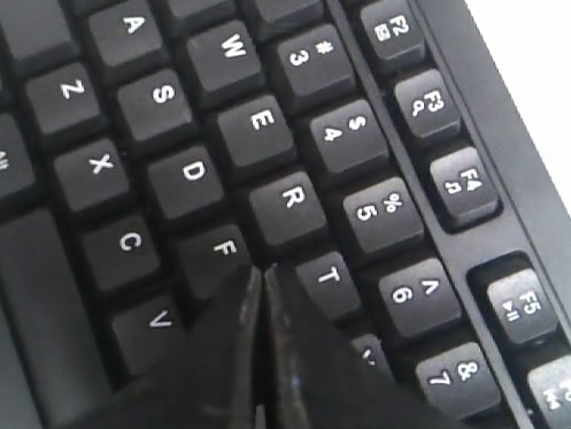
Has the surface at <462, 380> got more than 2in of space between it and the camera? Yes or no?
Yes
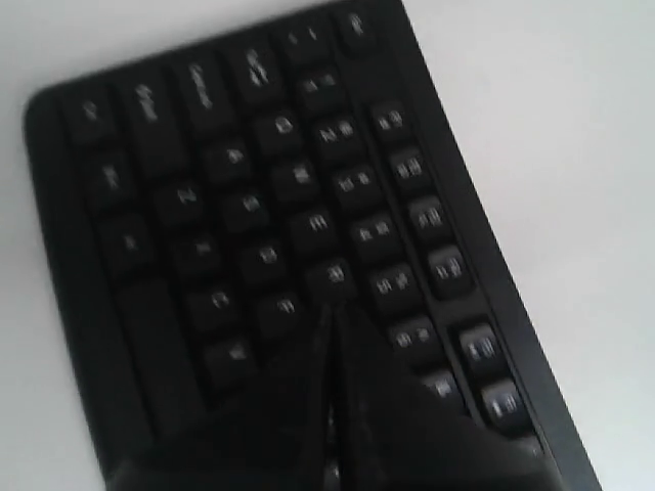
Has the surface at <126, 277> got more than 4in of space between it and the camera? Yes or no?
Yes
